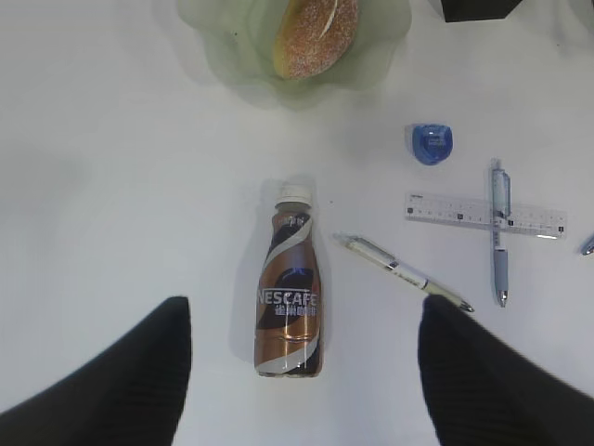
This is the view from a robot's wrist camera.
> Any idea how wide the coffee bottle is?
I'd say 5.1 cm.
> Find the depth of the coffee bottle.
36.2 cm.
> the depth at the white cap?
The depth is 41.1 cm.
> Let me know the depth of the bread.
Its depth is about 41.3 cm.
> Quick question, how long is the coffee bottle?
It measures roughly 16.1 cm.
> If I drew a straight line from the bread near (316, 32) to the coffee bottle near (288, 347), how long would it be?
The distance is about 27.4 cm.
